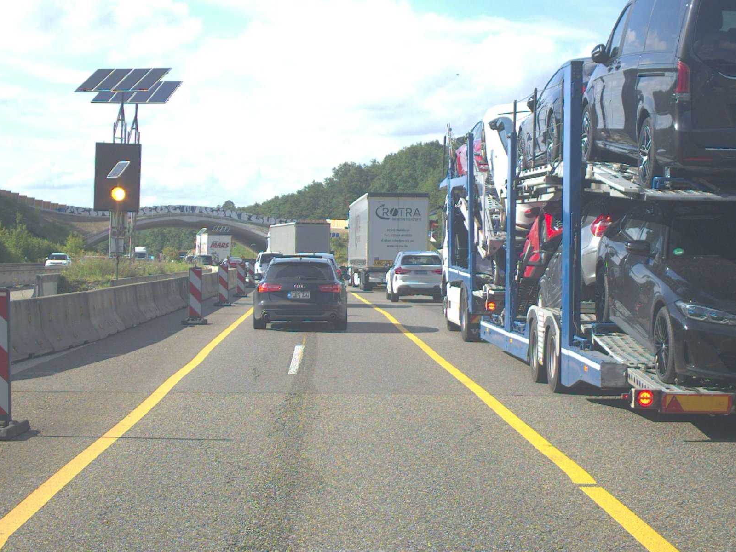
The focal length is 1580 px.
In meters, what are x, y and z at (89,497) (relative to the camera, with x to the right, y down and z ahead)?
(-1.71, 1.35, 9.68)

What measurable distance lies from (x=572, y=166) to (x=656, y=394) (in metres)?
4.60

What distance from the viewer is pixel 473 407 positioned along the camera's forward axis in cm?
1584

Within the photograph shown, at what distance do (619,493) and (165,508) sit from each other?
2.96 meters

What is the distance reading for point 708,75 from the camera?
12.9 metres

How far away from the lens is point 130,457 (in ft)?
38.0

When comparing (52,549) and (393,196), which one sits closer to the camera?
(52,549)

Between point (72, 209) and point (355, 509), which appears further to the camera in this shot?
point (72, 209)

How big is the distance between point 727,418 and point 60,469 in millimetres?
5203

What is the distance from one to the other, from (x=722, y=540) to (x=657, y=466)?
3116 millimetres

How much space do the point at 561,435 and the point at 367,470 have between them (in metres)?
2.80

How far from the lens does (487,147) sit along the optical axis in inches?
1022

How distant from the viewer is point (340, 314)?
29937mm

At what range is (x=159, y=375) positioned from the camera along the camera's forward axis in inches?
761

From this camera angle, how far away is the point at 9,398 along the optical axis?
42.0 ft

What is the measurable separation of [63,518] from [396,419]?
5845 millimetres

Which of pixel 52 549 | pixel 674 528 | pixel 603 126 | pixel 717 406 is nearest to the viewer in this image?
pixel 52 549

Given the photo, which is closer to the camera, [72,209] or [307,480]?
[307,480]

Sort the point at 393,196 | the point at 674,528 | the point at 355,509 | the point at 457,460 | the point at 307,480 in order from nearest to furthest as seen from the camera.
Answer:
the point at 674,528, the point at 355,509, the point at 307,480, the point at 457,460, the point at 393,196

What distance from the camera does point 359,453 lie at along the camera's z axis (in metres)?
11.9

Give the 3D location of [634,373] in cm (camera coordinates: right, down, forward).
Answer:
(234, 85, 1391)

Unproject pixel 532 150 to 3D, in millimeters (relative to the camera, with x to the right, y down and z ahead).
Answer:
(2163, -1638, 20754)

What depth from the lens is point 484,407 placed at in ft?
52.3
